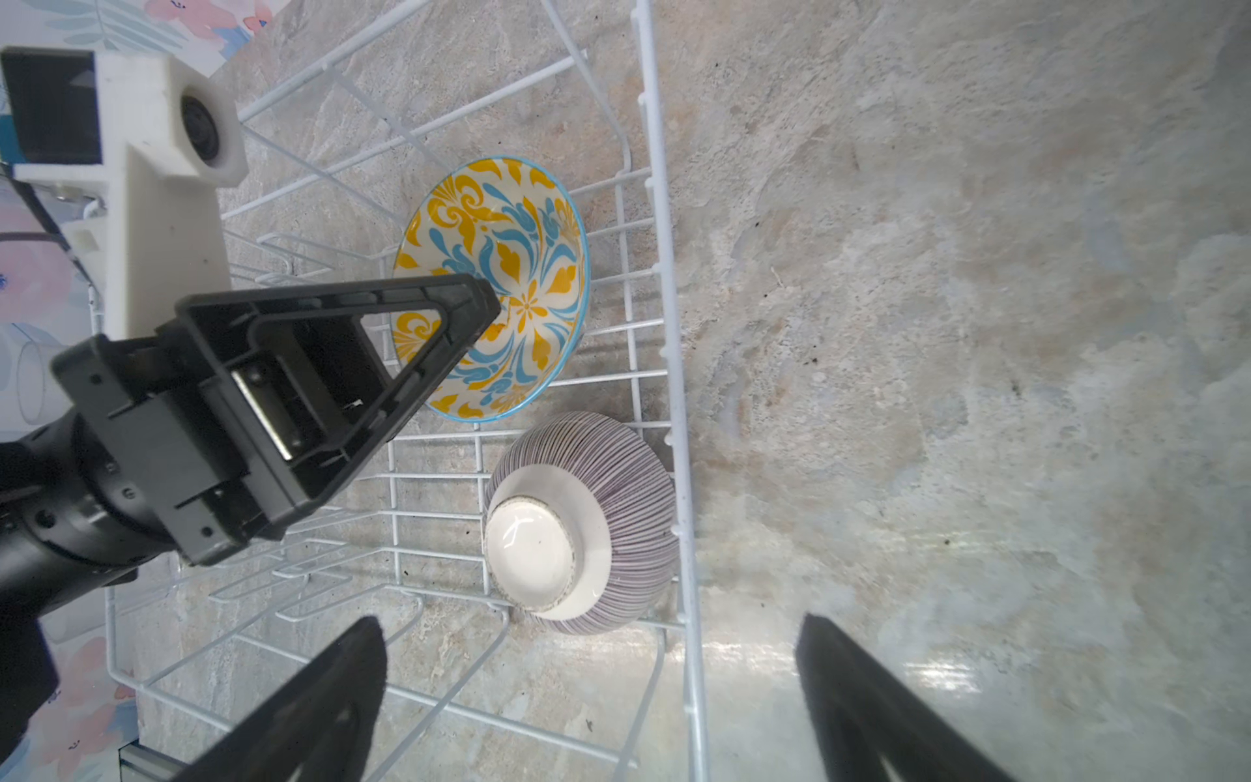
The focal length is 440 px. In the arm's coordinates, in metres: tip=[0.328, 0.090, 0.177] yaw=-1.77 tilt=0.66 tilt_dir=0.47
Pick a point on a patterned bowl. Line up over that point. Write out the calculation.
Patterned bowl: pixel (580, 544)
Spot straight below the gripper: (717, 496)
Error right in the image ≈ -0.047 m
Error up in the image ≈ -0.010 m
Image right, in the arm's axes = (cos(yaw), sin(yaw)) = (cos(-1.77), sin(-1.77)) = (-0.198, -0.980)
Image up, in the arm's axes = (-sin(yaw), cos(yaw)) = (0.980, -0.198)
Move = error right * image right + error up * image up = -0.047 * (-0.198, -0.980) + (-0.010) * (0.980, -0.198) = (0.000, 0.048) m
Goal = tip + move = (0.328, 0.090) + (0.000, 0.048) = (0.328, 0.138) m
Length of the move = sqrt(0.000^2 + 0.048^2) = 0.048 m
Already lined up (within 0.02 m)? 0.048 >= 0.02, so no
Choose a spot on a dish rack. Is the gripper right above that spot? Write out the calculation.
Dish rack: pixel (284, 574)
Spot straight below the gripper: (717, 496)
Error right in the image ≈ -0.400 m
Error up in the image ≈ -0.099 m
Image right, in the arm's axes = (cos(yaw), sin(yaw)) = (cos(-1.77), sin(-1.77)) = (-0.198, -0.980)
Image up, in the arm's axes = (-sin(yaw), cos(yaw)) = (0.980, -0.198)
Move = error right * image right + error up * image up = -0.400 * (-0.198, -0.980) + (-0.099) * (0.980, -0.198) = (-0.018, 0.412) m
Goal = tip + move = (0.328, 0.090) + (-0.018, 0.412) = (0.310, 0.502) m
Length of the move = sqrt((-0.018)^2 + 0.412^2) = 0.412 m
Lined up (within 0.02 m)? 0.412 >= 0.02, so no
